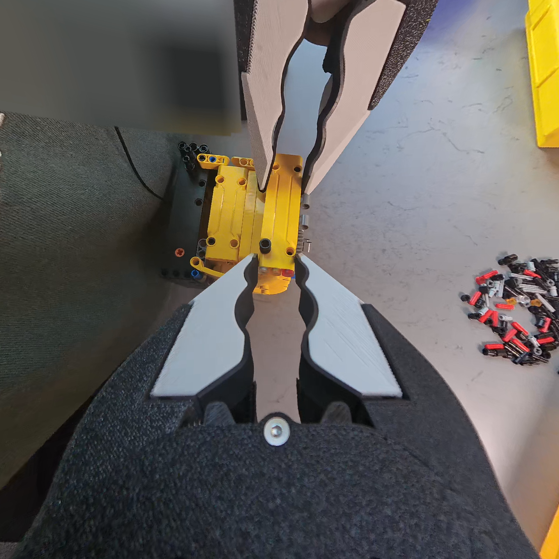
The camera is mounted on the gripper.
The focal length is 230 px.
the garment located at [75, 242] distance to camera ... 11.7 cm
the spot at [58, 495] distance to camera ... 4.5 cm
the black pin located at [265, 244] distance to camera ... 14.8 cm
